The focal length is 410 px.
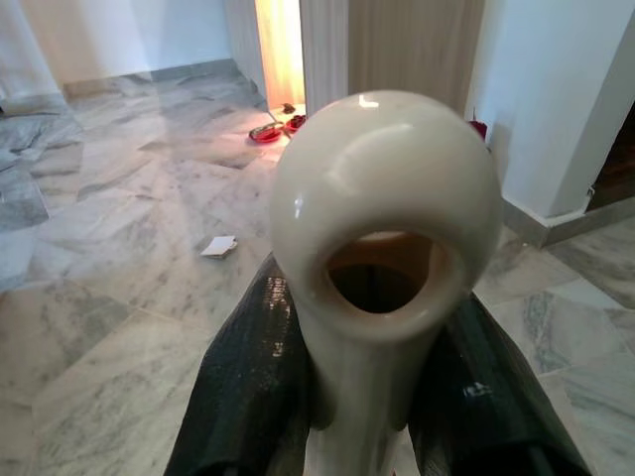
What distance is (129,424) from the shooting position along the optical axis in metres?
0.87

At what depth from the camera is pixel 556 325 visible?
100.5 centimetres

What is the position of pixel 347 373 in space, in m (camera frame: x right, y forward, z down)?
(0.004, 0.062, 0.021)

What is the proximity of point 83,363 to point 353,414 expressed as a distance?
1.12 m

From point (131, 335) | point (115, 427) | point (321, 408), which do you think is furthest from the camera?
point (131, 335)

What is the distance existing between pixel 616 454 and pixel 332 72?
1.20 m

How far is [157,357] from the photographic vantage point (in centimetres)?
99.1

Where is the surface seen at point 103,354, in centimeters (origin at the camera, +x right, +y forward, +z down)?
(-54.1, 100.1, 29.4)

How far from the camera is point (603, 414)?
848 millimetres

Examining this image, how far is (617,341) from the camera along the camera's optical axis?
969mm

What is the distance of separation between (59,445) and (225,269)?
0.57 meters

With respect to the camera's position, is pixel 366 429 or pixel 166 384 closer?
pixel 366 429

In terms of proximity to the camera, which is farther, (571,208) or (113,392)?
(571,208)

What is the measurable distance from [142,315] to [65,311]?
225mm

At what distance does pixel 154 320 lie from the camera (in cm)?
107.9

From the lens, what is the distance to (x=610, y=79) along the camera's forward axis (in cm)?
95.8

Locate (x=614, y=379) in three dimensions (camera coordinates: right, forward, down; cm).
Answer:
(65.9, 89.9, 32.0)

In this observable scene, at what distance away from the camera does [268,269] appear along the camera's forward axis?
0.245 feet

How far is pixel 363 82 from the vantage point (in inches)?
47.41

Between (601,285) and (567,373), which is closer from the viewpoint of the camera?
(567,373)

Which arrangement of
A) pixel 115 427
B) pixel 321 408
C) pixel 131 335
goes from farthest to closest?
pixel 131 335 > pixel 115 427 > pixel 321 408

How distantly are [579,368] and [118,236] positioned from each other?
1.40 meters

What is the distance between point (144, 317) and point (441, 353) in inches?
45.53
